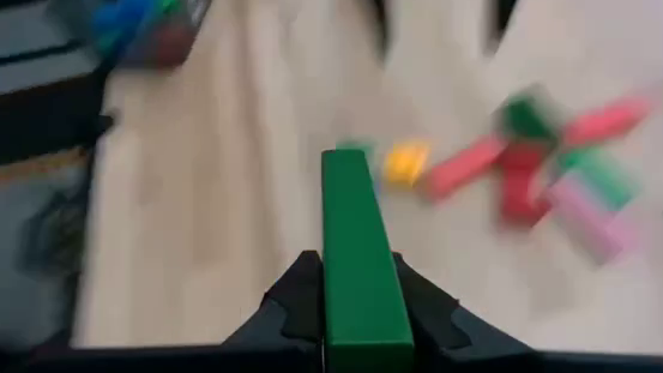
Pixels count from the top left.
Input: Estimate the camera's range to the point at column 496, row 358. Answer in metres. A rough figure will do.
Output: Depth: 0.05 m.
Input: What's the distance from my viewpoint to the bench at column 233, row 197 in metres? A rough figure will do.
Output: I'd say 0.38 m.
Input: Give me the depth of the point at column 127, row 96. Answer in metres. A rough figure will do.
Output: Estimated at 0.46 m.
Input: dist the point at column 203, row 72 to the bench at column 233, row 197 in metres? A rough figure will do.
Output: Best guess: 0.19 m.
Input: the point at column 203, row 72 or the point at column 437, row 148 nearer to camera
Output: Closer: the point at column 437, row 148
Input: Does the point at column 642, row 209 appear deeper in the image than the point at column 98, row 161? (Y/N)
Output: N
